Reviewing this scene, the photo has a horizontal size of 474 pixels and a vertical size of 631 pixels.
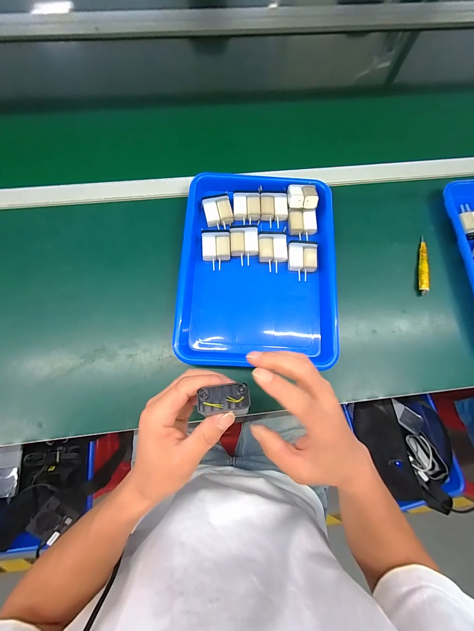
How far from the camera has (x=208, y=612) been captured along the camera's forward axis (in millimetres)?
232

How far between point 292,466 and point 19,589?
34.1 cm

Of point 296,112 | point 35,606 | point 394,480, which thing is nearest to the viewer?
point 35,606

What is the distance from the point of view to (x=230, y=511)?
1.171 feet

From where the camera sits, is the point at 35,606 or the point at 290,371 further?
the point at 35,606

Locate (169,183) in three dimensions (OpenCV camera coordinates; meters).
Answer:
(-0.127, -0.249, 0.472)

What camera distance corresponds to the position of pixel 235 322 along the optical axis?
0.41 metres

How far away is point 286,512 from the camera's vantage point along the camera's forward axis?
0.38 m

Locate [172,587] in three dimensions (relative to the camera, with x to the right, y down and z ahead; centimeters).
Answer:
(-6.3, 26.5, 24.3)

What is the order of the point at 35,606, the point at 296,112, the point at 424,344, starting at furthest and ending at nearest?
the point at 296,112, the point at 424,344, the point at 35,606

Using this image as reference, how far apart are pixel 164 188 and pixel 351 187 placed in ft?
1.20

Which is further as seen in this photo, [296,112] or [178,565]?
[296,112]

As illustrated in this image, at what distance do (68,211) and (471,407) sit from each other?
3.971 ft

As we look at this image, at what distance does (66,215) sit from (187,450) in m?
0.47

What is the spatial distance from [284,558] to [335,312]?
1.040 feet

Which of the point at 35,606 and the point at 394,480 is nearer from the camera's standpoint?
the point at 35,606

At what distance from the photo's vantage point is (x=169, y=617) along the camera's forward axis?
0.22m

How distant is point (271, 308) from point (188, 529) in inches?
12.64

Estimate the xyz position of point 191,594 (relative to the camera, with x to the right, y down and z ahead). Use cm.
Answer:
(-4.4, 27.2, 24.3)

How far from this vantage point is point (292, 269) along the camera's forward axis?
418 mm

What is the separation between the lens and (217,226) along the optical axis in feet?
1.41

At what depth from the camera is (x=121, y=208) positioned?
0.47m

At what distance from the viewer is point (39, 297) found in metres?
0.42
